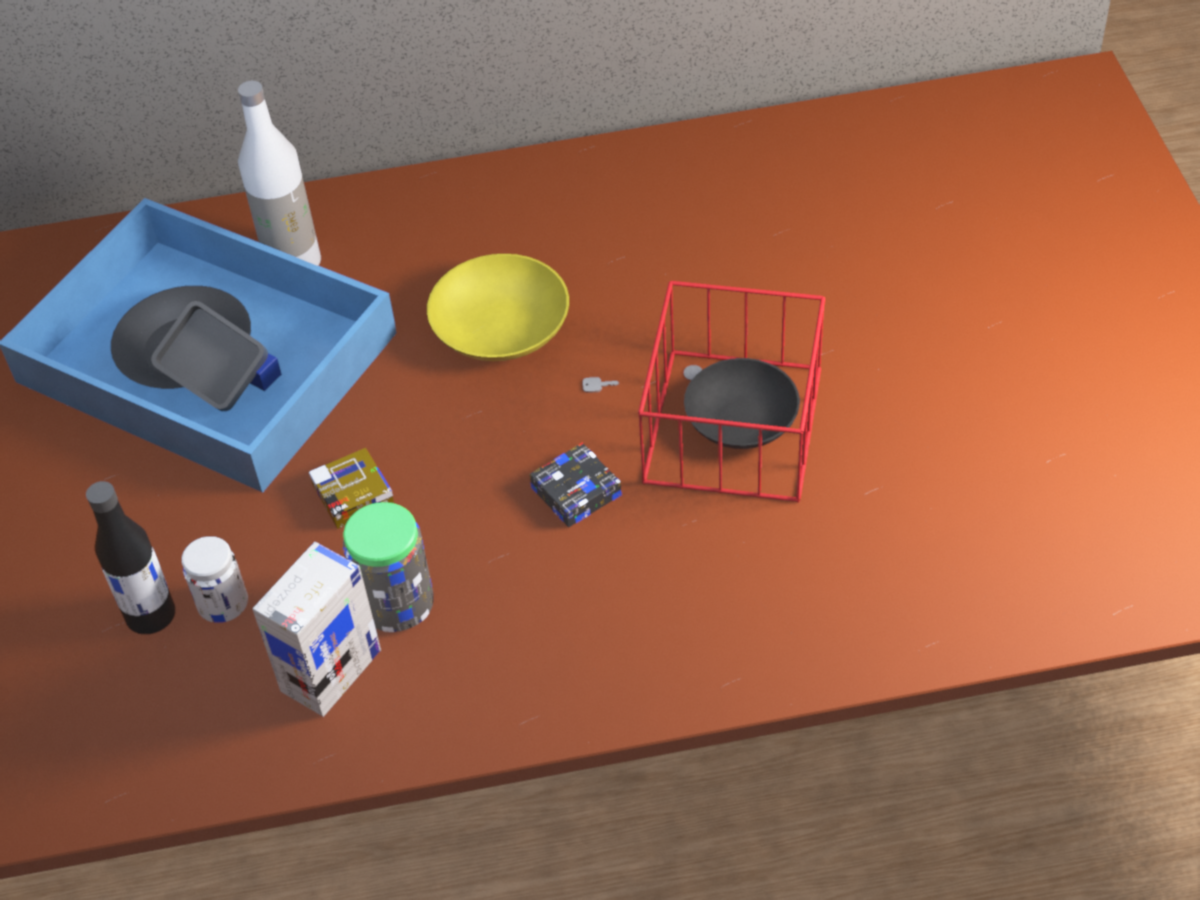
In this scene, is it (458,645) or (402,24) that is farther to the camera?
(402,24)

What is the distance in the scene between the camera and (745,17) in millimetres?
2681

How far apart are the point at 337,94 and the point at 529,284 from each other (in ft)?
1.37

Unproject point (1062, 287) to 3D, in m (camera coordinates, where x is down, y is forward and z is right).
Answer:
(-0.213, 2.480, 0.606)

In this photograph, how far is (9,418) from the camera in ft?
7.97

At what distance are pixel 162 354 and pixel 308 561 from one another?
49.2 cm

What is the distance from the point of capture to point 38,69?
253.1cm

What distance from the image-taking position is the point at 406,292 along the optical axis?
8.323 feet

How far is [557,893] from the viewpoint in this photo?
9.501 ft

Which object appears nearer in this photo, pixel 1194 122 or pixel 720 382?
pixel 720 382

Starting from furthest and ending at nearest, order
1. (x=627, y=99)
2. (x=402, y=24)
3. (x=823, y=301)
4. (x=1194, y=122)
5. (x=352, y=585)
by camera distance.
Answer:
(x=1194, y=122) → (x=627, y=99) → (x=402, y=24) → (x=823, y=301) → (x=352, y=585)

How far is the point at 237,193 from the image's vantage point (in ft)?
8.79

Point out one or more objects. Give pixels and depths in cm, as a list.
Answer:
- bottle (129, 564): 210.2 cm
- jar (214, 579): 214.4 cm

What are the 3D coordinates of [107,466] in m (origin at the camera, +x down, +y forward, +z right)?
(0.021, 2.371, -0.617)

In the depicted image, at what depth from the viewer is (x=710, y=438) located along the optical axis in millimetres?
2300

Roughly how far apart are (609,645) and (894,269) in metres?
0.70

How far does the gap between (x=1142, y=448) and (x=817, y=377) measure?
40.6 cm

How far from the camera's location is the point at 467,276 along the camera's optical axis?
2.51 metres
